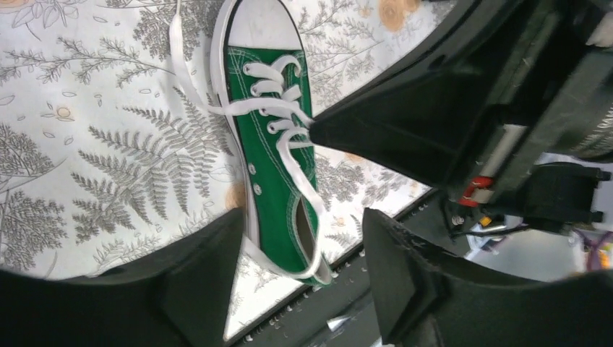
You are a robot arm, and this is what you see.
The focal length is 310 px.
(1) Is the gripper's aim off the sneaker located at (258,63) by no more than 0.02 meters?
(a) No (b) Yes
Solution: (a) No
(2) Estimate how much forward motion is left before the fingertips draw level with the sneaker located at (258,63).
(a) 0.152 meters (b) 0.041 meters (c) 0.079 meters
Solution: (a) 0.152 meters
